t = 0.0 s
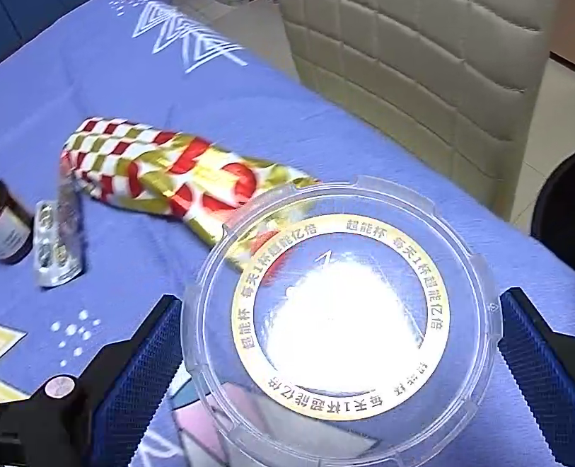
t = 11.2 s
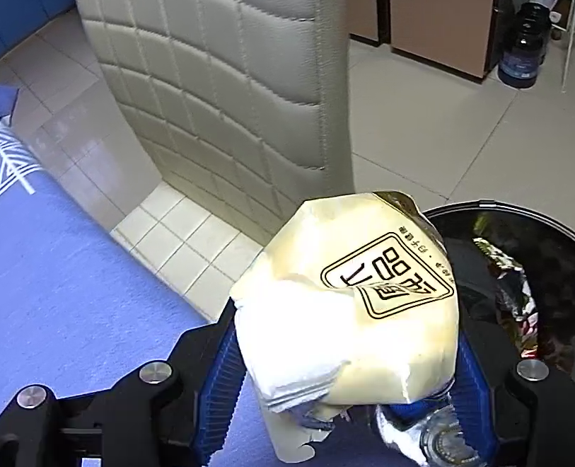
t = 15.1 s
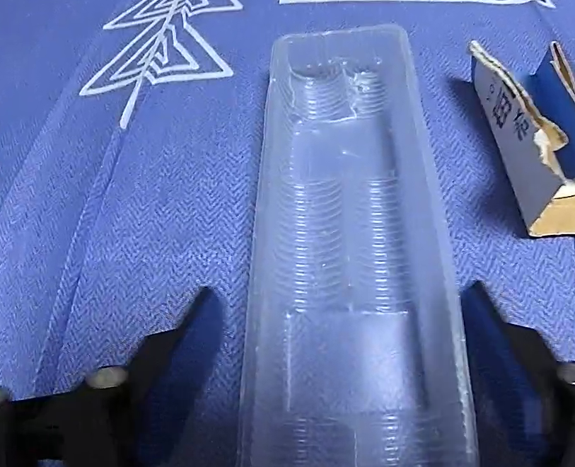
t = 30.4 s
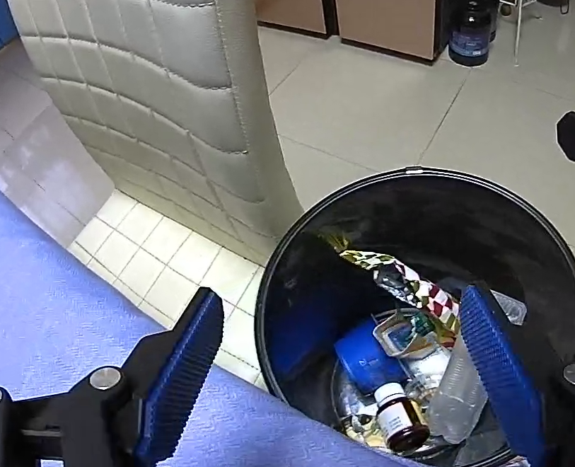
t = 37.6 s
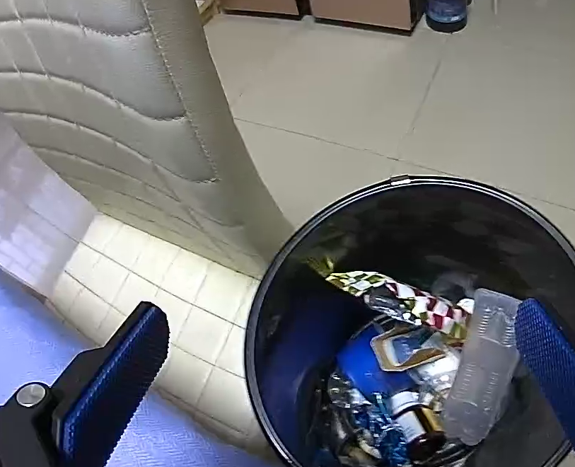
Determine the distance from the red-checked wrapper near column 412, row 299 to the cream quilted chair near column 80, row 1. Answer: ~30.5 centimeters
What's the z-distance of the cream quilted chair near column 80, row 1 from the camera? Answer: ~21.0 centimeters
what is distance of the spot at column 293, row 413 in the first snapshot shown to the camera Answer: ~10.1 centimeters
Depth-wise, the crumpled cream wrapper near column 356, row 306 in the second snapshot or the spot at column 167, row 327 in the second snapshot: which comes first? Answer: the crumpled cream wrapper near column 356, row 306 in the second snapshot
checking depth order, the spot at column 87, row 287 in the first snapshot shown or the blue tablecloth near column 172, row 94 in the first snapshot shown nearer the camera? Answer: the spot at column 87, row 287 in the first snapshot shown
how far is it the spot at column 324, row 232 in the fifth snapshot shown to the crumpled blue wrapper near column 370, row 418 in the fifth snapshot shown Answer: ~21.1 centimeters
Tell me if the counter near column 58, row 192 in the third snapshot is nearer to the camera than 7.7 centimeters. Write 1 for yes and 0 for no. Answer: 0
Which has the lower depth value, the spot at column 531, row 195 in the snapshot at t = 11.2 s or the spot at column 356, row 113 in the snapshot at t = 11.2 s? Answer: the spot at column 531, row 195 in the snapshot at t = 11.2 s
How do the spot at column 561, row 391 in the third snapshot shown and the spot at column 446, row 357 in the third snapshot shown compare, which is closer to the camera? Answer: the spot at column 561, row 391 in the third snapshot shown
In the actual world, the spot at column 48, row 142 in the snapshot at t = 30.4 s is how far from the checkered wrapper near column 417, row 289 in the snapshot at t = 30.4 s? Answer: ~176.3 centimeters
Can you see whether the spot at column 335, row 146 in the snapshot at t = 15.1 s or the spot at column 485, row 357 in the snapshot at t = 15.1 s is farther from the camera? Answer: the spot at column 335, row 146 in the snapshot at t = 15.1 s
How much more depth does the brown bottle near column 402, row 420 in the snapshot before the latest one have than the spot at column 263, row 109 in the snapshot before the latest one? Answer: ~5.7 centimeters
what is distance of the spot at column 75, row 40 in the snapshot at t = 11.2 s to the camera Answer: ~219.0 centimeters
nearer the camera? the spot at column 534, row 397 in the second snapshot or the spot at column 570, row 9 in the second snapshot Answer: the spot at column 534, row 397 in the second snapshot
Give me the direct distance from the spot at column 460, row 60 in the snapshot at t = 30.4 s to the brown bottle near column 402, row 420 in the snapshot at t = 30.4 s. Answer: ~135.5 centimeters
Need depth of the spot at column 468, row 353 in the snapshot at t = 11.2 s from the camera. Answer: ~8.2 centimeters
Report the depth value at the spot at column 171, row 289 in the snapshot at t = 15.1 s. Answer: ~13.5 centimeters
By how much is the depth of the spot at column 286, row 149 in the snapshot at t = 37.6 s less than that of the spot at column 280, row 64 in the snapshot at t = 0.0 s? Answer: 34.0 centimeters
